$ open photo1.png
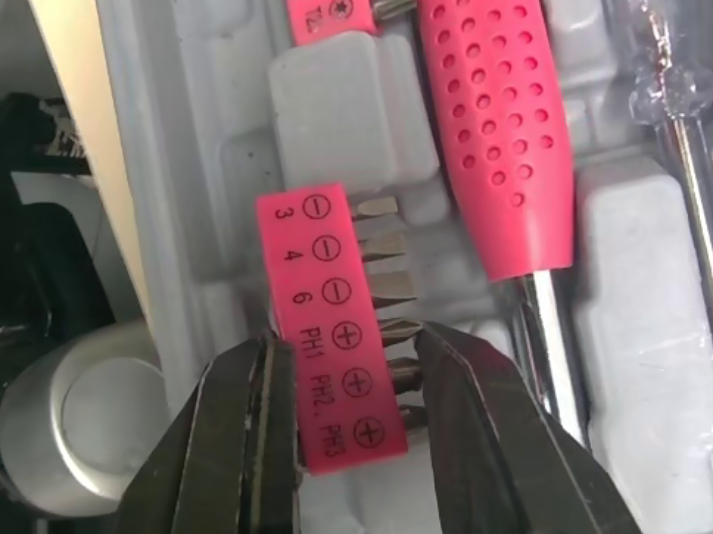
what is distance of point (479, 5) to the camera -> 10.3 cm
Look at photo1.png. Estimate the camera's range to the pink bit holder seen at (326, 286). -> 9.4 cm
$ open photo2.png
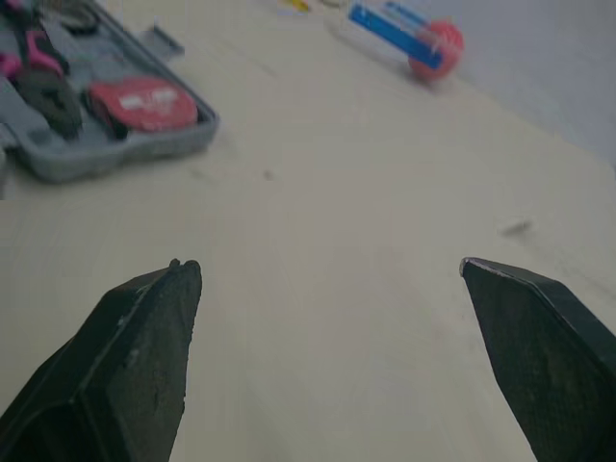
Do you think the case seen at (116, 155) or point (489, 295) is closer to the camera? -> point (489, 295)
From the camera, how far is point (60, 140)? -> 20.6 cm
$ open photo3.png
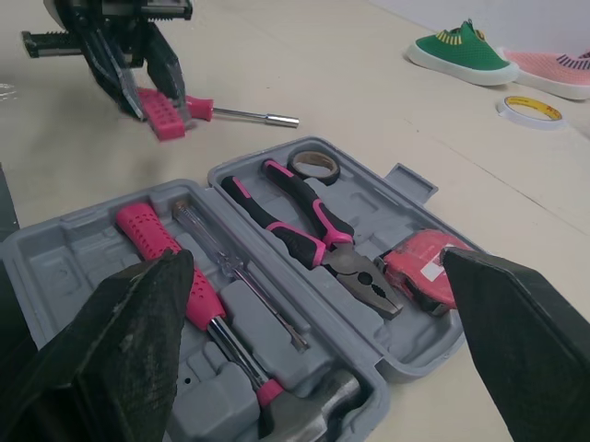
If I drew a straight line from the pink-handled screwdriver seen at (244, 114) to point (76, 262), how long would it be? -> 22.7 cm
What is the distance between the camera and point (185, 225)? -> 24.4 cm
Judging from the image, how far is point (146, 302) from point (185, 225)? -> 18.3 cm
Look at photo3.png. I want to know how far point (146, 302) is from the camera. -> 6.8 cm
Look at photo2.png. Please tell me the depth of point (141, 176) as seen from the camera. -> 22.6 cm
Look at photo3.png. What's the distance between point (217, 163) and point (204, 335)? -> 17.1 cm
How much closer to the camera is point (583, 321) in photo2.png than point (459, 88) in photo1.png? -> 4.5 cm
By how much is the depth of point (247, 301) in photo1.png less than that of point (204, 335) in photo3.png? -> 7.0 cm
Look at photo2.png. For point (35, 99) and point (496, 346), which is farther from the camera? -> point (35, 99)
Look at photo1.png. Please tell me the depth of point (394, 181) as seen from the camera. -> 10.7 cm
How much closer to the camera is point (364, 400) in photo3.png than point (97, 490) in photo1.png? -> 4.9 cm
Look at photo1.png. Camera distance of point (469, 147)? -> 10.5 cm
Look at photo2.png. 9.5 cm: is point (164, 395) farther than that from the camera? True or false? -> false
